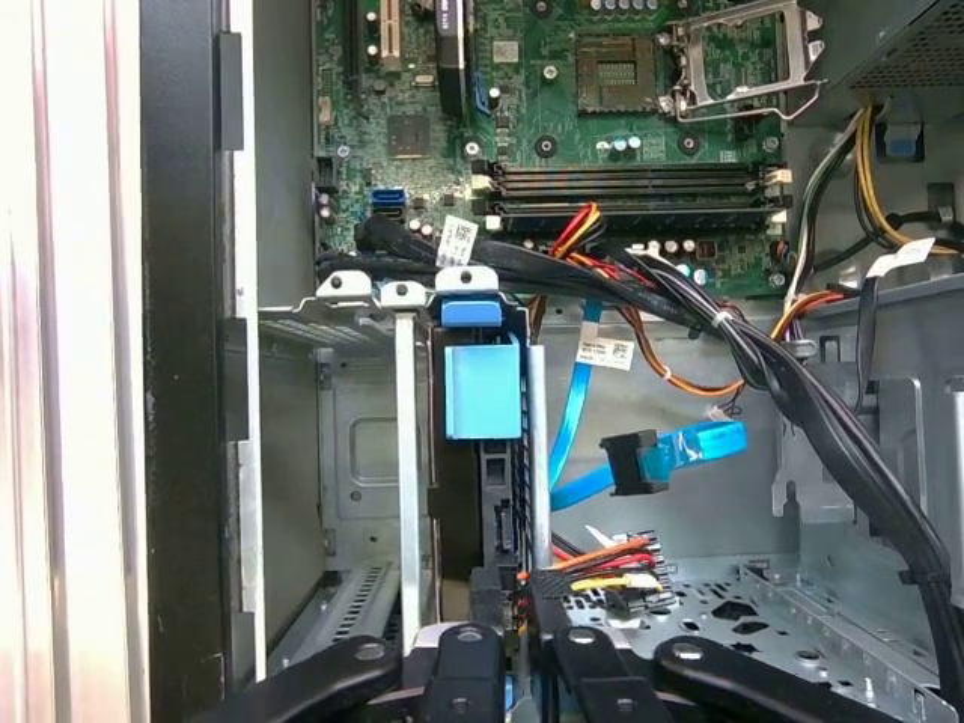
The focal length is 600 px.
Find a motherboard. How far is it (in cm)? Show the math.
Pixel: (497, 113)
Endpoints: (315, 148), (782, 148)
Apparent size = 782 − 315 = 467 px
Actual size ≈ 24.3 cm
Distance from the camera = focal length × actual size / apparent size = 600 × 24.3 / 467 = 31.2 cm
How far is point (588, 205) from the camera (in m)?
0.250
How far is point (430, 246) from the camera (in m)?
0.240
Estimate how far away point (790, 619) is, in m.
0.258
